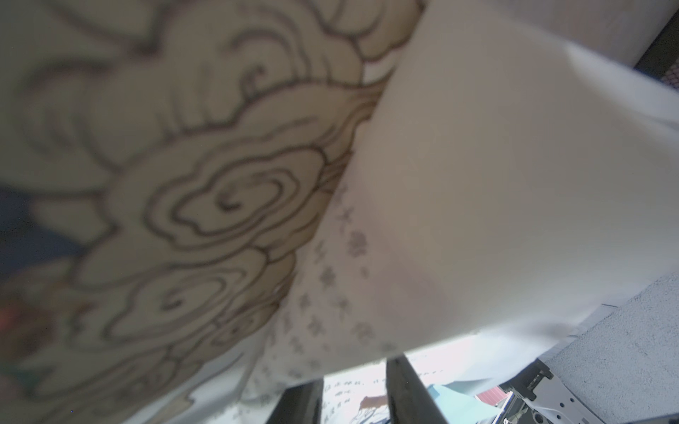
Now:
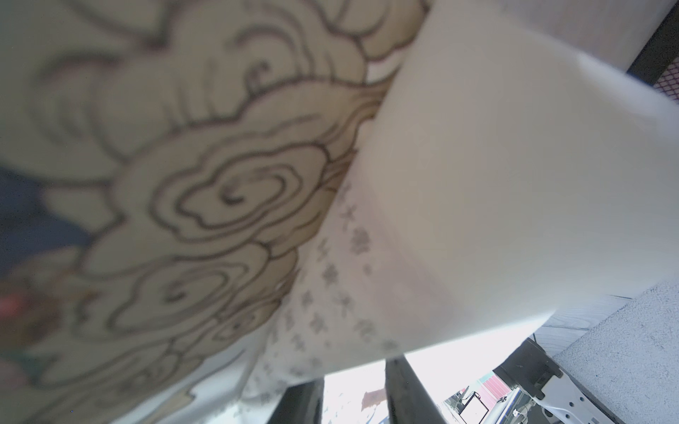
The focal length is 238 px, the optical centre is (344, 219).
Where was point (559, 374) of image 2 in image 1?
[550, 376]
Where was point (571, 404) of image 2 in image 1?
[561, 405]
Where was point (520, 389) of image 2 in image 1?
[512, 394]
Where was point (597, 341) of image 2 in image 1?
[582, 349]
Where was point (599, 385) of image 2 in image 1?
[584, 391]
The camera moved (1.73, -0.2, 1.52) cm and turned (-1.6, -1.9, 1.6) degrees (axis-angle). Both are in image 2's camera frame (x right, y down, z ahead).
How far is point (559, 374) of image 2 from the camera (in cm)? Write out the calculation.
Match in image 1: (550, 376)
Lens distortion: small, but non-square pixels can throw off triangulation
Estimated depth ~ 37.8 cm
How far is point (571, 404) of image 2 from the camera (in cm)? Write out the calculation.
Match in image 1: (561, 405)
Lens distortion: small, but non-square pixels can throw off triangulation
Estimated depth ~ 35.7 cm
